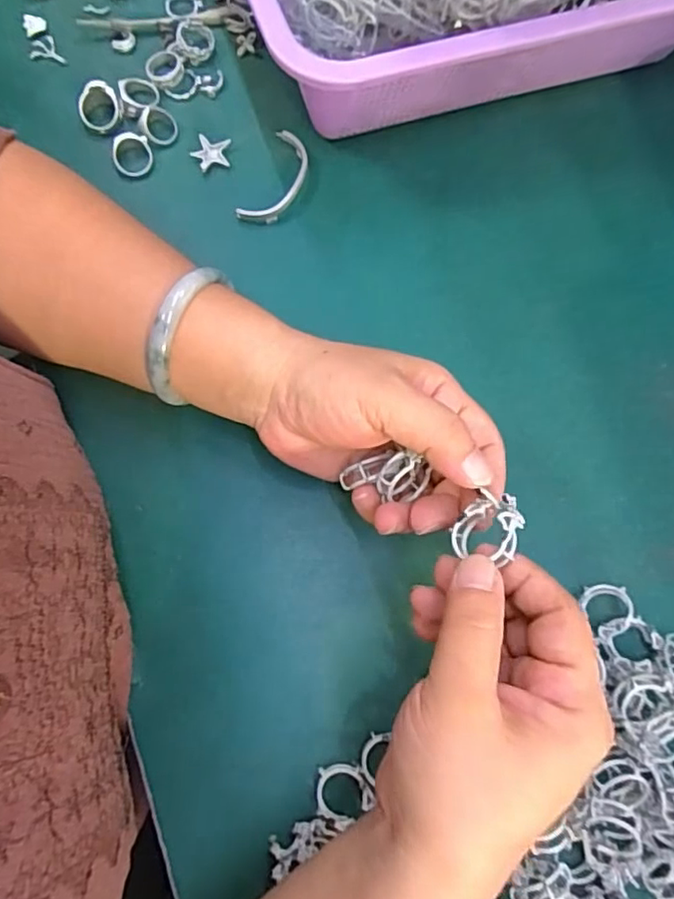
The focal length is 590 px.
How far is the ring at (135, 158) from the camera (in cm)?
35.5
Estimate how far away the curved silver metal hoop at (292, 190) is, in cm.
35.5
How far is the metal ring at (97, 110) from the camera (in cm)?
36.1
